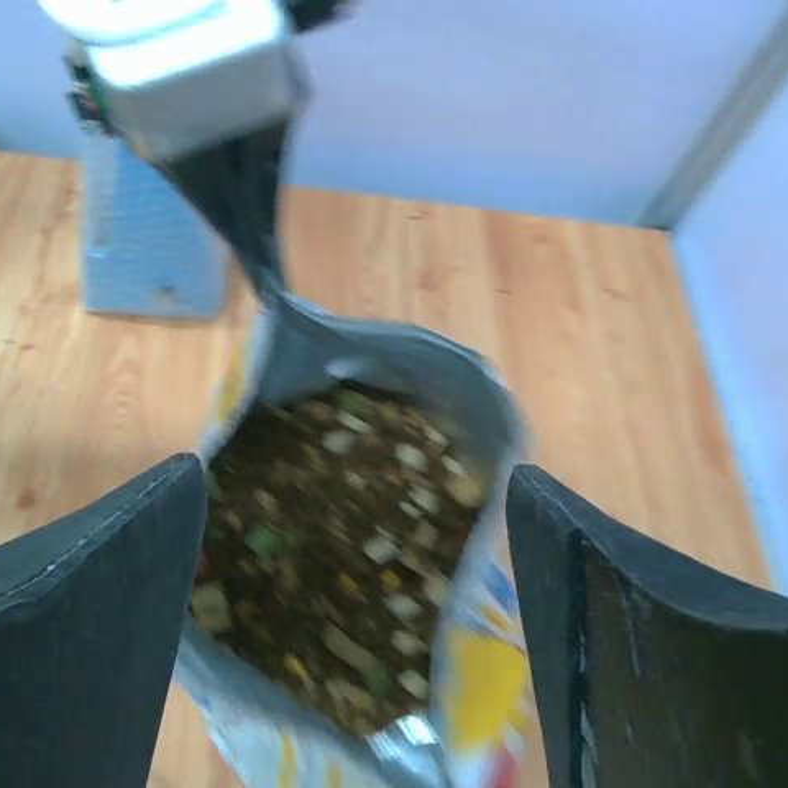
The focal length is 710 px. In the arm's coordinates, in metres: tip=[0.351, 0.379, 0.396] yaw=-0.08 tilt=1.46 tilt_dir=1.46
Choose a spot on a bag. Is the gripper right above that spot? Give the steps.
Bag: pixel (309, 348)
Going straight down, the gripper lands at: (262, 679)
Gap right in the picture ≈ 0.002 m
Gap up in the picture ≈ 0.135 m
Picture right, in the arm's axes = (cos(yaw), sin(yaw)) = (cos(-0.08), sin(-0.08)) = (0.997, -0.080)
Picture up, in the arm's axes = (-sin(yaw), cos(yaw)) = (0.080, 0.997)
Move = gap right * picture right + gap up * picture up = 0.002 * (0.997, -0.080) + 0.135 * (0.080, 0.997) = (0.013, 0.134) m
Goal = tip + move = (0.351, 0.379) + (0.013, 0.134) = (0.364, 0.513) m
Length of the move = sqrt(0.013^2 + 0.134^2) = 0.135 m
Lined up (within 0.02 m)? 0.135 >= 0.02, so no
